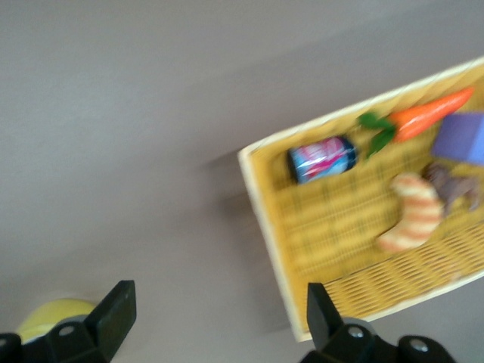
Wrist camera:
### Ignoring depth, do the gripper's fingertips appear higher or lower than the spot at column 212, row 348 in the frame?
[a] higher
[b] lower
a

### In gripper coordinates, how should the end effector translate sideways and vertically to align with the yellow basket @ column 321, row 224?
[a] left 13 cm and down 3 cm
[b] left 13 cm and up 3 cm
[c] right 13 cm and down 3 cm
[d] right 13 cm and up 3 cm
c

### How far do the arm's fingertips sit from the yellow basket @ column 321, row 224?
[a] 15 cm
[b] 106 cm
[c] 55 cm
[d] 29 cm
d

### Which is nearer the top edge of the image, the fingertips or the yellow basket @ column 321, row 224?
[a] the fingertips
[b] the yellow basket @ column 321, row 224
b

